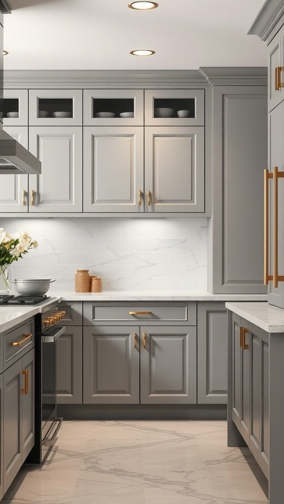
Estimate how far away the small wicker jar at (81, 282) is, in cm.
449.6
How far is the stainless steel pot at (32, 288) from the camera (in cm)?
366.8
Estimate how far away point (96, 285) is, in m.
4.512
